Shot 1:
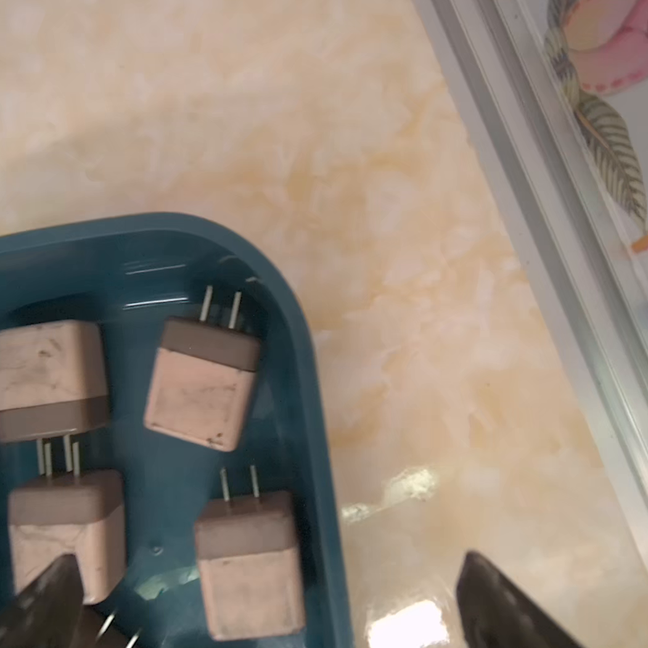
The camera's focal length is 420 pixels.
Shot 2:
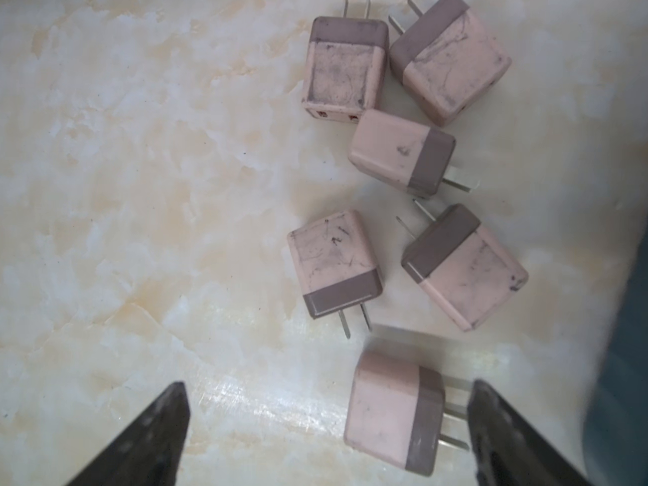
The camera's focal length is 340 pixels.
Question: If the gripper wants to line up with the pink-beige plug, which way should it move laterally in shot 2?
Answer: Right.

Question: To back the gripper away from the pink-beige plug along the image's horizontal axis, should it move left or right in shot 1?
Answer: Right.

